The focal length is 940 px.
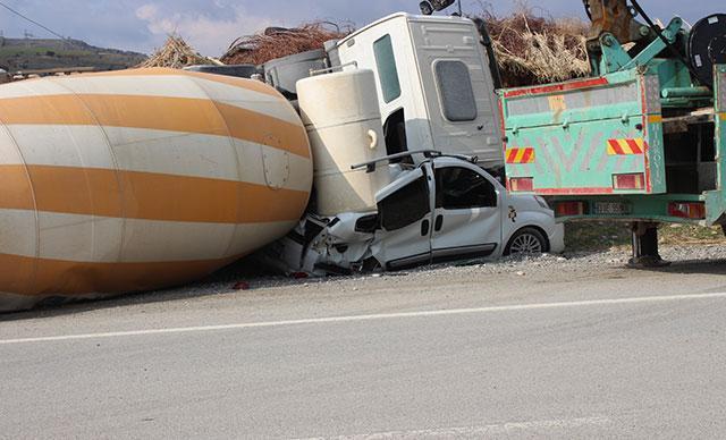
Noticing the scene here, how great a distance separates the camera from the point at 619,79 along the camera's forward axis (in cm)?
953

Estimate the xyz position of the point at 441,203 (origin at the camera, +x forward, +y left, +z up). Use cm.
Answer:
(1305, -109, 23)

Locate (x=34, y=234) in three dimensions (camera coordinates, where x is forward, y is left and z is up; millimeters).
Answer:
(10273, 3586, -155)

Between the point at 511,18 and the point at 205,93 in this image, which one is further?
the point at 511,18

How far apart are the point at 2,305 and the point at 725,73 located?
809cm

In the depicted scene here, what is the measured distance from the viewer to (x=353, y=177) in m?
12.7

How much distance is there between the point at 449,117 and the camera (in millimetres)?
14648

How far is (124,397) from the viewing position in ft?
20.3

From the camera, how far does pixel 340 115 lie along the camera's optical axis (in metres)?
12.8

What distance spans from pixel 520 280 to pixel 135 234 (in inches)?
178

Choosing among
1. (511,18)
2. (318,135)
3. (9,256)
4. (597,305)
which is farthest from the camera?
(511,18)

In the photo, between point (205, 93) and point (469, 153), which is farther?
point (469, 153)

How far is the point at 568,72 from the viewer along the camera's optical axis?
65.8ft

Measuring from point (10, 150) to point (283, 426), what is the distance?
6.18m

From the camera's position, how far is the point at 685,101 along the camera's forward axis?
10.0 meters

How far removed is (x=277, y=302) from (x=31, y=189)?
293 cm

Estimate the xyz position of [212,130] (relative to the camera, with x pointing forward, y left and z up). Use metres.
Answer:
(11.66, 1.86, 1.10)

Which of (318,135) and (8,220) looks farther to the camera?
(318,135)

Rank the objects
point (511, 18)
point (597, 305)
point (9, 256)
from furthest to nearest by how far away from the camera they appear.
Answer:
1. point (511, 18)
2. point (9, 256)
3. point (597, 305)

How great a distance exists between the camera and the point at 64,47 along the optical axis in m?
74.1

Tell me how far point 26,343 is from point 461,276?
17.8 feet

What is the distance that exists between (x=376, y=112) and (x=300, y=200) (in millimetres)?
1621

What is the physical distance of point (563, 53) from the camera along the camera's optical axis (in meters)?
20.3
